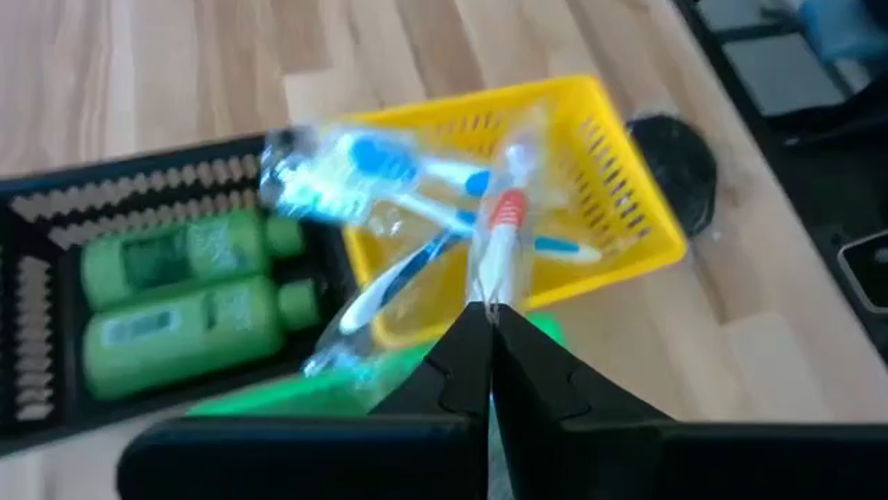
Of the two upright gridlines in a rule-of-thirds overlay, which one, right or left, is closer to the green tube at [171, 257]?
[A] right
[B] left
B
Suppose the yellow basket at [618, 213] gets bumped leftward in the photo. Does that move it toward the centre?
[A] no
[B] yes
B
